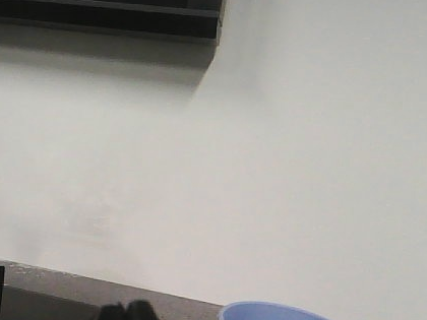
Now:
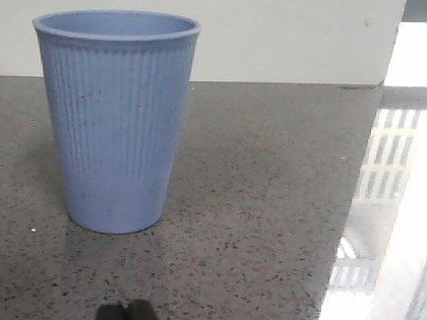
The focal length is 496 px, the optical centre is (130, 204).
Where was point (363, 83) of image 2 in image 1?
out of view
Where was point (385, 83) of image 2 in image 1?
out of view
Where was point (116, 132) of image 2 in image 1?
out of view
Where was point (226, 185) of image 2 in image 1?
out of view
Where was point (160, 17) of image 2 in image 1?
[318, 318]
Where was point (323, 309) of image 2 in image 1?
out of view
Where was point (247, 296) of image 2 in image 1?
out of view
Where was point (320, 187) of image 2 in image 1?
out of view
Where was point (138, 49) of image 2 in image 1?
out of view
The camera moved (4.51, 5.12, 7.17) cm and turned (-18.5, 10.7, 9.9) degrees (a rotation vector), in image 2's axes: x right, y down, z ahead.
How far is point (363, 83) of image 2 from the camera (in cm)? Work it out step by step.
Match in image 1: out of view, so can't triangulate
Depth by eye ≈ 55.4 cm
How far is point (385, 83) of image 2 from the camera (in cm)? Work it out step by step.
Match in image 1: out of view, so can't triangulate
Depth by eye ≈ 55.3 cm
